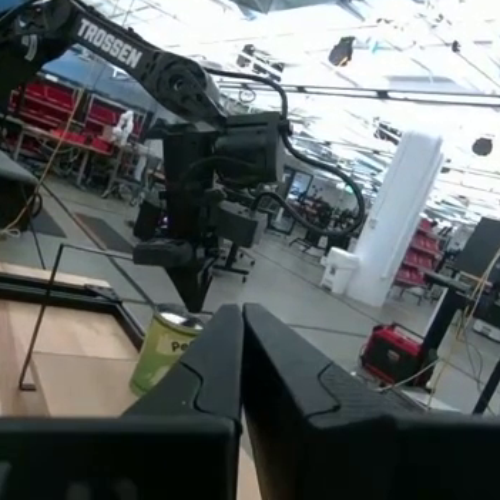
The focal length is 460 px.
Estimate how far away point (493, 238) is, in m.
3.02
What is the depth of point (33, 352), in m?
0.53
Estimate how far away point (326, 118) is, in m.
5.38
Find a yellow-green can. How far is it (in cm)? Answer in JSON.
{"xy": [175, 328], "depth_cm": 50.2}
